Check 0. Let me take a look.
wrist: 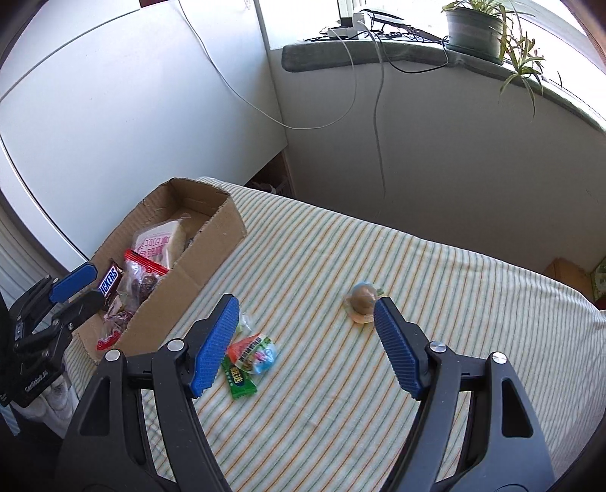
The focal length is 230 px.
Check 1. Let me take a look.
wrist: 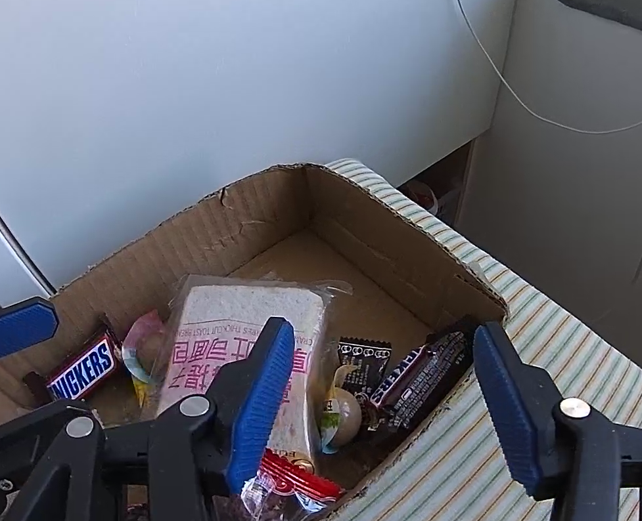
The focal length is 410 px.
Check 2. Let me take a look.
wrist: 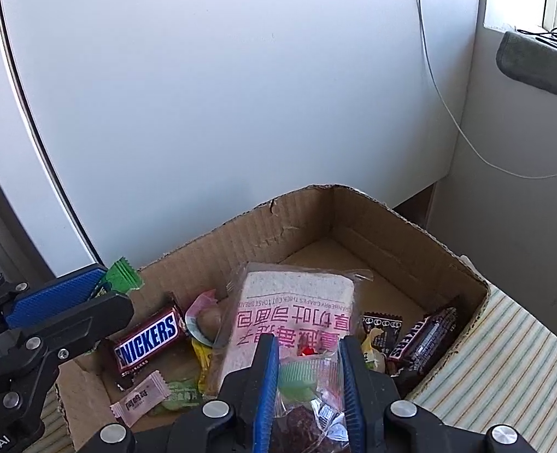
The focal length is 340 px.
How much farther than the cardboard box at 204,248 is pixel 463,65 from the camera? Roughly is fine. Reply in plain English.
Around 214 millimeters, I think.
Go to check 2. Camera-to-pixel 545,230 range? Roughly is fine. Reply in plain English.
Depth: 458 millimeters.
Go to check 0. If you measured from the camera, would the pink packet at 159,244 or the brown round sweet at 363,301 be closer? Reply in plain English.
The brown round sweet sits closer.
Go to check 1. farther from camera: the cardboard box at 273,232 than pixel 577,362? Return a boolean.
True
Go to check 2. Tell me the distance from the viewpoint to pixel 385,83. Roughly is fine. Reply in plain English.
Somewhere near 383 millimeters.
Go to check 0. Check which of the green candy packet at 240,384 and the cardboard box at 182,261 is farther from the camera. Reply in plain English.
It would be the cardboard box.
